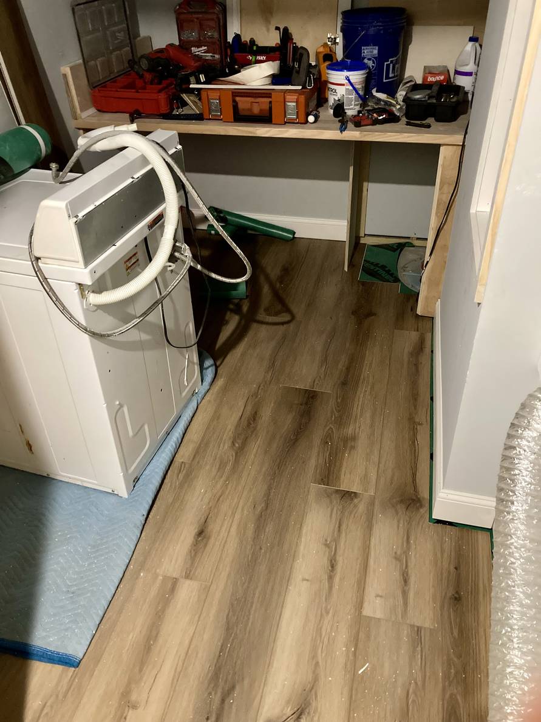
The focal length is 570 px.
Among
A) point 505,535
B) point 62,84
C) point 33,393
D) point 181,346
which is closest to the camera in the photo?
point 505,535

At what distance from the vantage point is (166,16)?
245cm

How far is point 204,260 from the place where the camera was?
2.70 metres

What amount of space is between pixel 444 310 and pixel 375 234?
3.12 feet

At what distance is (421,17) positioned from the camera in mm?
2221

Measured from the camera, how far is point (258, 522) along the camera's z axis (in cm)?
157

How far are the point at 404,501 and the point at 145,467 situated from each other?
76 centimetres

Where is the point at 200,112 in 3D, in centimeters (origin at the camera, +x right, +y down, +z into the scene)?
(-27, -93, 214)

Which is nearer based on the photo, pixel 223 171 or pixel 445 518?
pixel 445 518

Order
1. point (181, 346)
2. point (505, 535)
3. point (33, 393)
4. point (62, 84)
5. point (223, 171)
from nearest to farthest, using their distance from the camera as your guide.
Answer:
point (505, 535), point (33, 393), point (181, 346), point (62, 84), point (223, 171)

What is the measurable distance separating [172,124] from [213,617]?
1.68m

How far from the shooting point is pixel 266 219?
293 cm

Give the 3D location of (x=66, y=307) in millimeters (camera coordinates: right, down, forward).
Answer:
(-446, -116, 1244)

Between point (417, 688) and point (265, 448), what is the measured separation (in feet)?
2.57

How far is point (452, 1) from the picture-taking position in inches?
85.6

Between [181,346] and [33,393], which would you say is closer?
[33,393]

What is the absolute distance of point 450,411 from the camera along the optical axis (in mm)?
1532

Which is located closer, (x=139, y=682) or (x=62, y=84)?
(x=139, y=682)

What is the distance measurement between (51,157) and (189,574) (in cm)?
156

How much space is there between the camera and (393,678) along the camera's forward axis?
1.24 m

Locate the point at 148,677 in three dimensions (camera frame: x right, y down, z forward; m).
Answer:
(-0.27, 0.70, 1.25)

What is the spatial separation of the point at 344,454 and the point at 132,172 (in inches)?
39.7

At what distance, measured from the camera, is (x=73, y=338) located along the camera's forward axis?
4.28 ft
